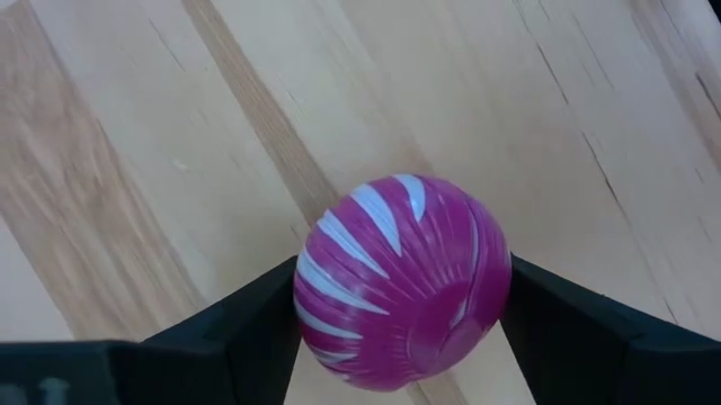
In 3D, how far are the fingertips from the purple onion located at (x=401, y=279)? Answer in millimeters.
approximately 35 mm
